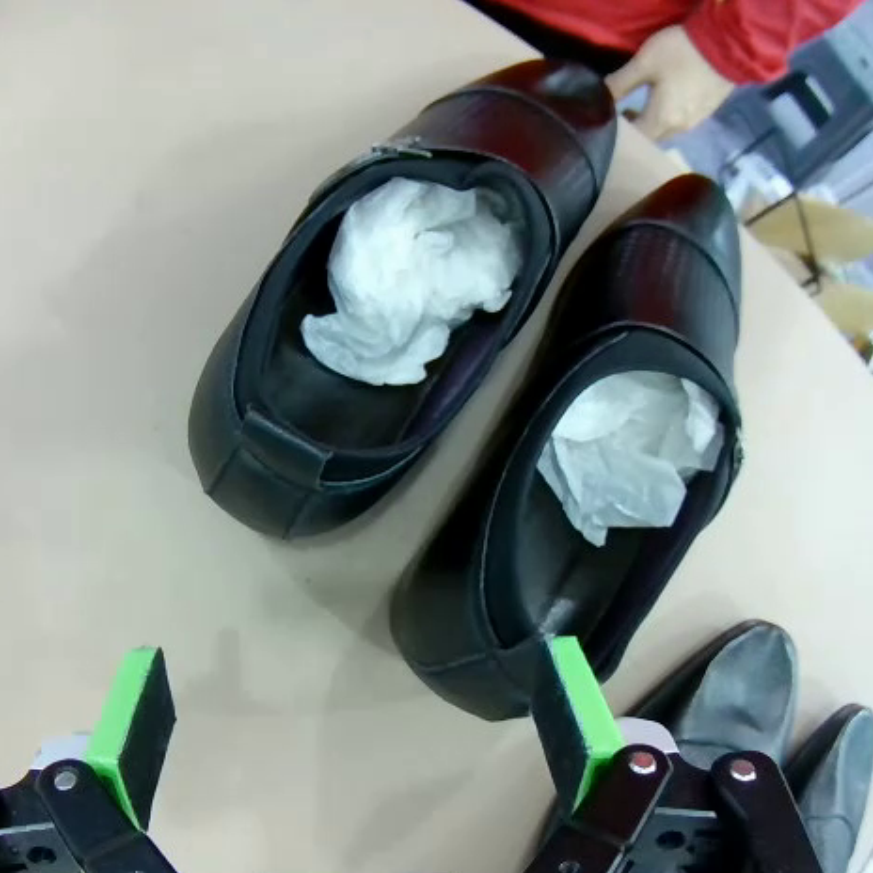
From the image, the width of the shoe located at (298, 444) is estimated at 7.5 cm.
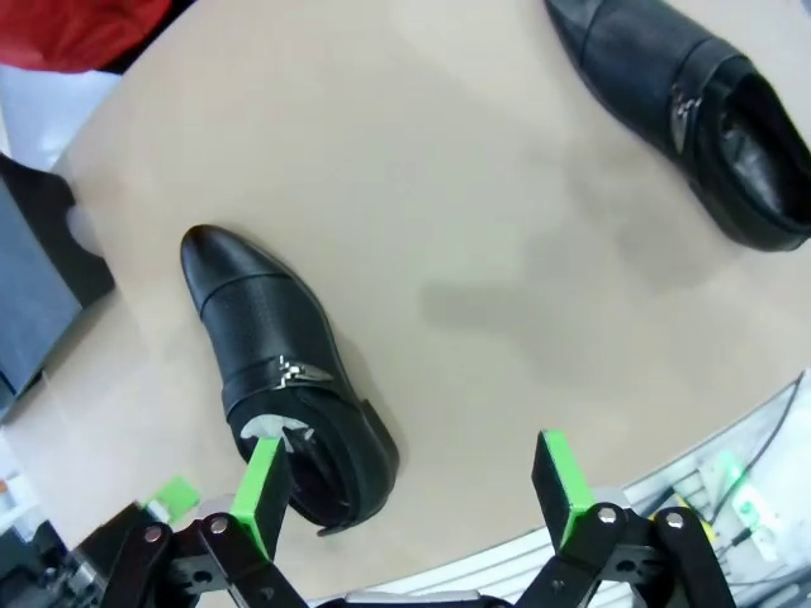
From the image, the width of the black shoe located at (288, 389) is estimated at 9.7 cm.
